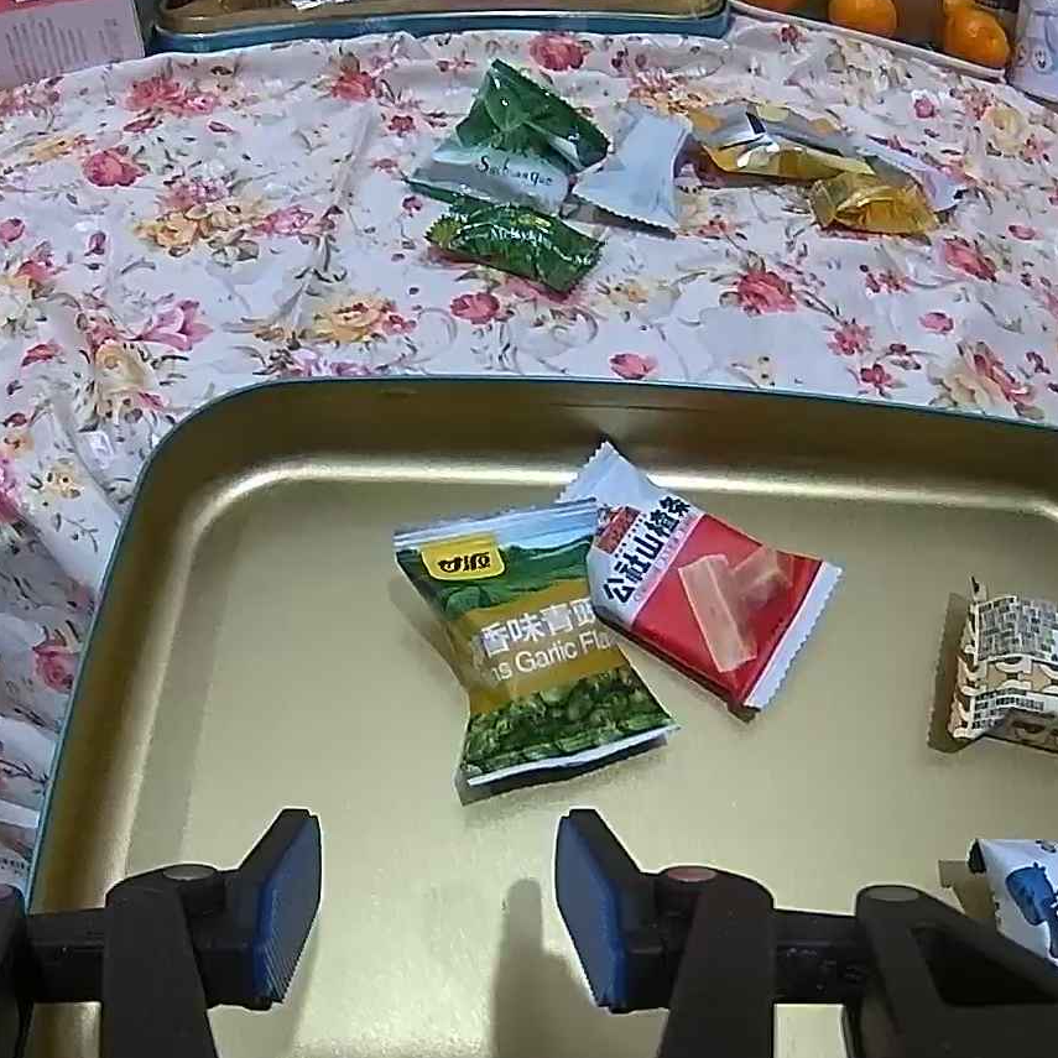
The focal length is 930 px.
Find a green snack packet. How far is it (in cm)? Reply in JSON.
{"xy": [551, 683], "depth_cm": 21.3}
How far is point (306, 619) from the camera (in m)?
0.248
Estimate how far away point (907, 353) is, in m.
0.294
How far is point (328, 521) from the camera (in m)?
0.263
